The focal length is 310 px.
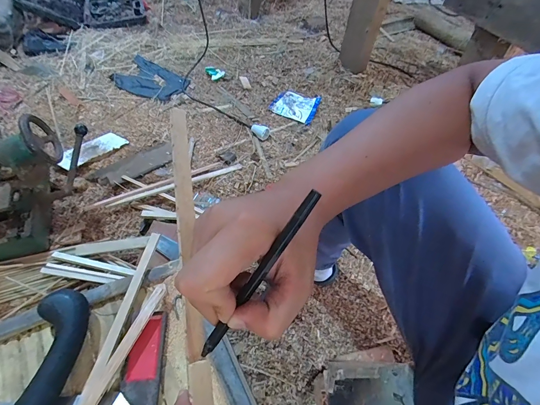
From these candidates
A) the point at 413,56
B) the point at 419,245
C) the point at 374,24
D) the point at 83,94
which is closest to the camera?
the point at 419,245

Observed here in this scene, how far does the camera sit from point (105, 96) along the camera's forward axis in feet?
3.935

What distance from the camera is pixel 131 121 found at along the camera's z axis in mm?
1131

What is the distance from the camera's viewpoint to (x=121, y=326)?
0.385 m

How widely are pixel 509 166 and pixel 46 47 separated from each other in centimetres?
174.8

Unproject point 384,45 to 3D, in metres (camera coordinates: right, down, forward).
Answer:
(0.521, -0.712, 1.386)

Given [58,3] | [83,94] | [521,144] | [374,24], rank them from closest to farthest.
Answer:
[521,144] < [374,24] < [83,94] < [58,3]

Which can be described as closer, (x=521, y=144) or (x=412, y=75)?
(x=521, y=144)

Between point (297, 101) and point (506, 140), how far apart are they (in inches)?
40.17

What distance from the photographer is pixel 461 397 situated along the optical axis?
1.001ft

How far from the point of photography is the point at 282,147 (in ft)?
3.568

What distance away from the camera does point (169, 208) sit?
916 millimetres

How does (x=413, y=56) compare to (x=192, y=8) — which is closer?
(x=413, y=56)

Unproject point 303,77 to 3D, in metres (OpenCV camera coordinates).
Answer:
(0.141, -0.525, 1.285)

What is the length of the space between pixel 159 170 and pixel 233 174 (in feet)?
0.789

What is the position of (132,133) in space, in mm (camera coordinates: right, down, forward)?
(-490, -247, 1090)

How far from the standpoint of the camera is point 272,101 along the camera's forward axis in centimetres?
122.9

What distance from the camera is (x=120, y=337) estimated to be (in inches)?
15.04

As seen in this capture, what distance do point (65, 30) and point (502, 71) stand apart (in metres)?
1.822

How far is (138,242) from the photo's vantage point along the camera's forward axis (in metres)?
0.782

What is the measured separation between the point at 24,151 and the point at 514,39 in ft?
3.975

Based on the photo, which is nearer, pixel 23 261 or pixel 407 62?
pixel 23 261

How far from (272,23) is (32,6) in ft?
3.689
